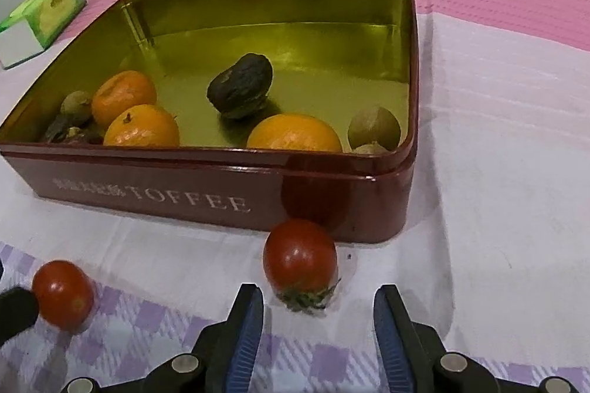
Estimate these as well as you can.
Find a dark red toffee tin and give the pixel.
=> (203,200)
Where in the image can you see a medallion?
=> No medallion in view
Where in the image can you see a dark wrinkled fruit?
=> (242,84)
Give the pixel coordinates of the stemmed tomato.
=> (299,258)
